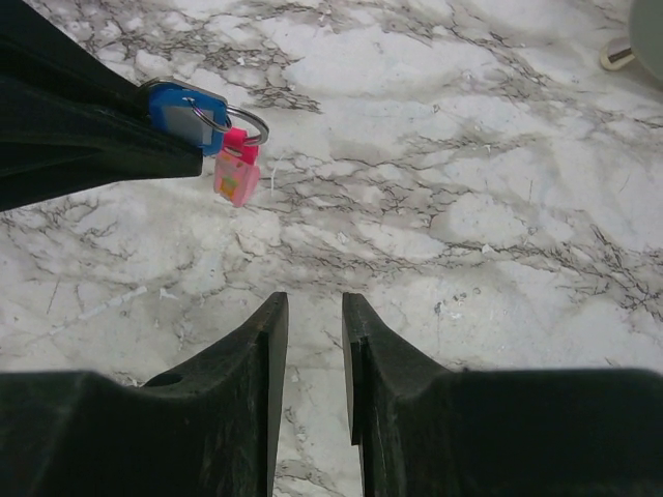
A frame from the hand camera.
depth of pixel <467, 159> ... 35.8 cm
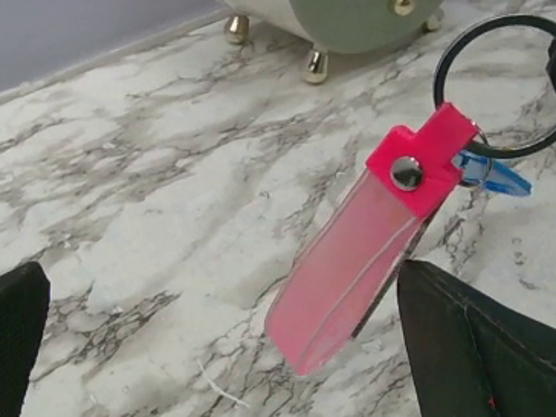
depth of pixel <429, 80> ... 53.0 cm
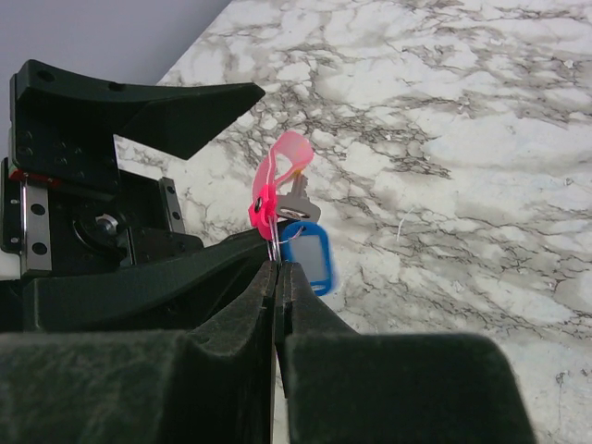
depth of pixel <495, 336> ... 30.3 cm
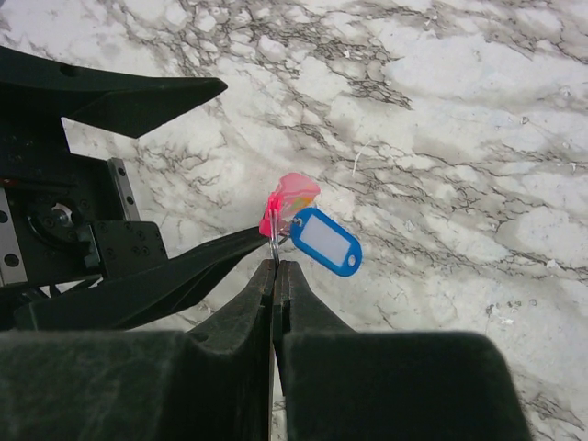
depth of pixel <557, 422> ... 28.9 cm
